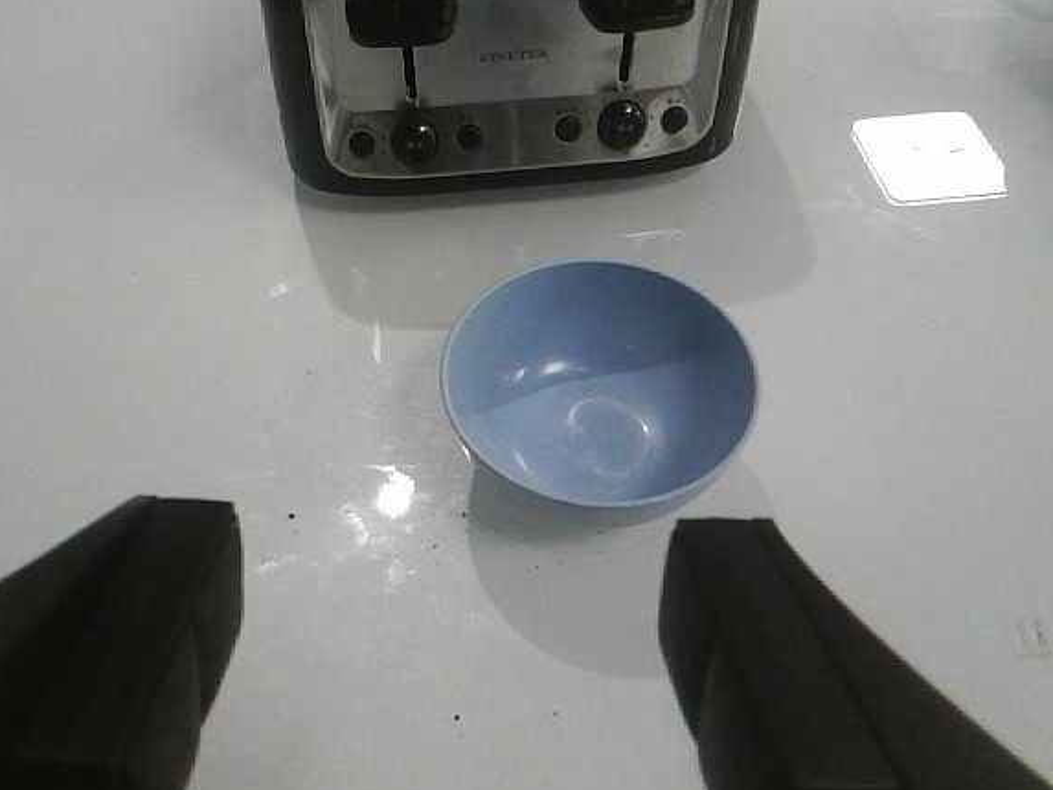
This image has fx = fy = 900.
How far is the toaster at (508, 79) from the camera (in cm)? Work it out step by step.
Actual span ~ 25.4 cm
Edge pixels: (274, 79), (743, 79)
Span in pixels = 743 - 274 = 469 px
Distance = focal length * actual span / span in pixels = 900 * 25.4 / 469 = 48.7 cm
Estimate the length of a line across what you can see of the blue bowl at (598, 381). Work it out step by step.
Actual span ~ 13.2 cm
Edge pixels: (442, 358), (754, 410)
Span in pixels = sqrt((754 - 442)**2 + (410 - 358)**2) = 316 px
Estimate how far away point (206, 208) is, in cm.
55.0
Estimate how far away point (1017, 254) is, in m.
0.498
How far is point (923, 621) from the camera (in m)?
0.371
